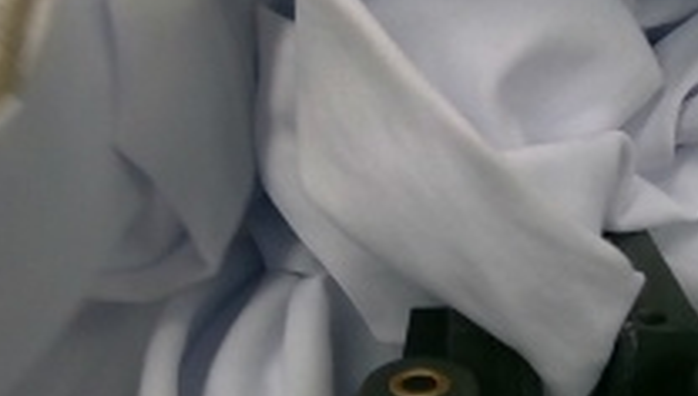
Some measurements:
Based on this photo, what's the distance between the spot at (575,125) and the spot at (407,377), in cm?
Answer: 4.4 cm
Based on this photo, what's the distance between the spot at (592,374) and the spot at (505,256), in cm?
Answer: 1.6 cm
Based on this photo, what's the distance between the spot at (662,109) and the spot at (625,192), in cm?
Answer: 1.6 cm
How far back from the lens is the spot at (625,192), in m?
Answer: 0.095 m
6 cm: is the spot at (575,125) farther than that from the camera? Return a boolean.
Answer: True
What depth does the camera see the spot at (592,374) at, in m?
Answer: 0.077 m
